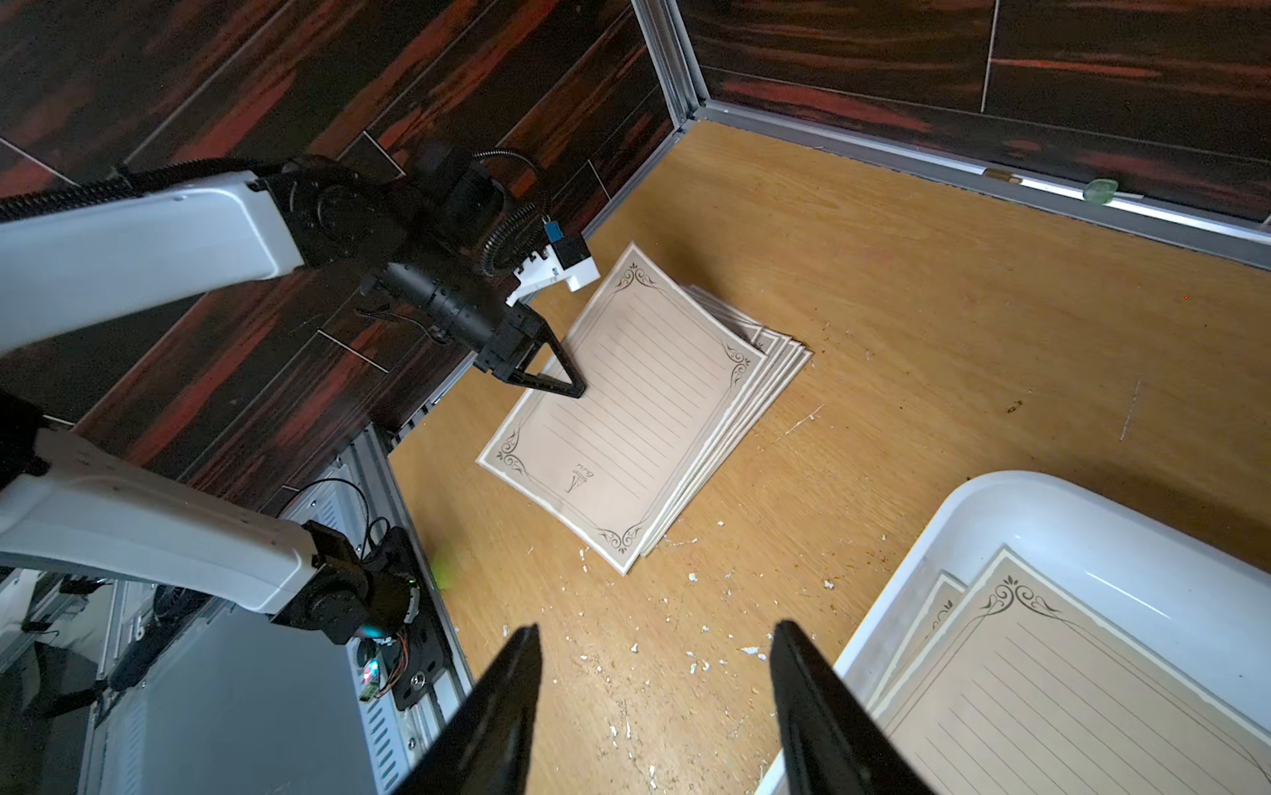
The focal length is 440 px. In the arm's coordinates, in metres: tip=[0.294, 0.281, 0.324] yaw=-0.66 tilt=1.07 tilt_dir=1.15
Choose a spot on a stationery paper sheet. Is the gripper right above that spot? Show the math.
Stationery paper sheet: at (639, 413)
Going straight down, the gripper lands at: (807, 679)
Gap right in the image: about -0.135 m
Gap up in the image: about 0.236 m
Image right, in the arm's axes = (cos(yaw), sin(yaw)) = (cos(-0.66), sin(-0.66)) = (0.790, -0.613)
Image up, in the arm's axes = (-sin(yaw), cos(yaw)) = (0.613, 0.790)
Move = gap right * image right + gap up * image up = -0.135 * (0.790, -0.613) + 0.236 * (0.613, 0.790) = (0.038, 0.269) m
Target = tip + move = (0.294, 0.281) + (0.038, 0.269) = (0.332, 0.550) m
Distance to move = sqrt(0.038^2 + 0.269^2) = 0.272 m
Lined up (within 0.02 m)? 0.272 >= 0.02, so no
